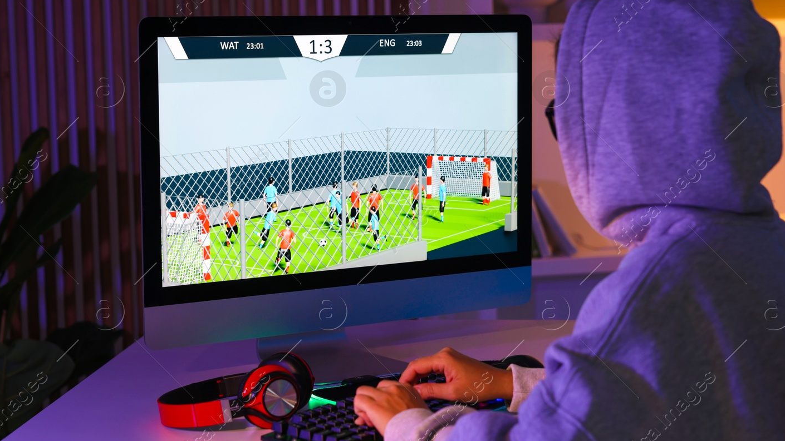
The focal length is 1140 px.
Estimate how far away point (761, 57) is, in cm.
129.8
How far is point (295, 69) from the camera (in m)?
1.700
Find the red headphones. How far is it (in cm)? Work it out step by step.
Location: (242, 396)
Opposite edges: (158, 414), (313, 380)
Size in the image = √((313 - 158)² + (414 - 380)²) = 159 px
True size ≈ 21.2 cm
Distance from the camera = focal length · true size / size in the image = 1140 · 21.2 / 159 = 152.0 cm
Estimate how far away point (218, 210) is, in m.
1.663
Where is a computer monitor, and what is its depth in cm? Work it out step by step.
Location: (330, 172)
Opposite edges: (143, 207), (528, 138)
Size in the image = √((528 - 143)² + (207 - 138)²) = 391 px
True size ≈ 59.3 cm
Distance from the camera = focal length · true size / size in the image = 1140 · 59.3 / 391 = 172.9 cm
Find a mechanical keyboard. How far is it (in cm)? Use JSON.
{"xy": [341, 416], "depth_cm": 150.2}
